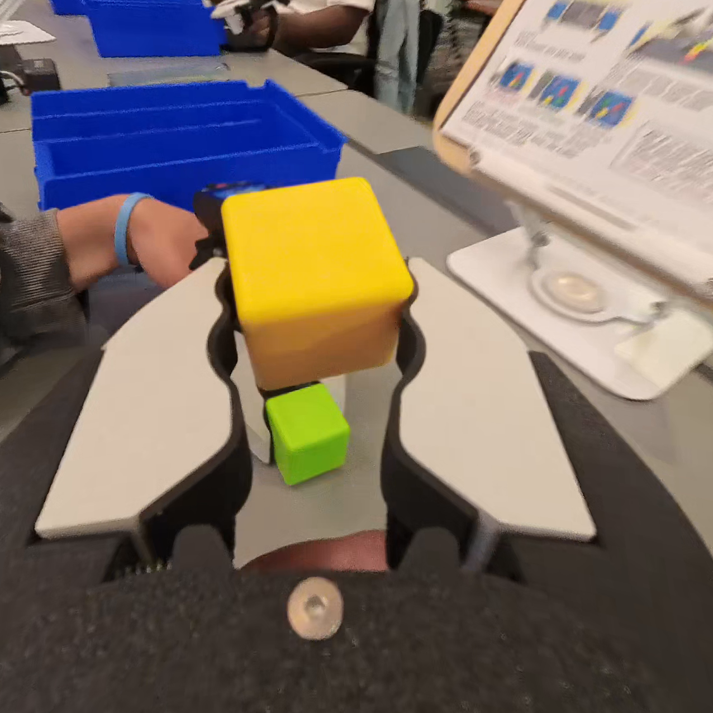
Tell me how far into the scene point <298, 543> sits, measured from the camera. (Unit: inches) That's 10.9 inches.
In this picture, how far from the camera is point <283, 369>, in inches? Roughly 4.7 inches.
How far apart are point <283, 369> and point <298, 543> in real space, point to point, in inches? The distance is about 7.4 inches.
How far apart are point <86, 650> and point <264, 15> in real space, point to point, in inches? Straight line: 48.0 inches.
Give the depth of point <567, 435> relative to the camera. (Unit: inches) The depth is 3.1 inches.
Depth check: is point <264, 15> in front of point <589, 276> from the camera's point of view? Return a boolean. false
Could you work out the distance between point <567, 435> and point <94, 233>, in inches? The distance is about 13.0 inches.
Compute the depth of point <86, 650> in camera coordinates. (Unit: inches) Roughly 1.9 inches.
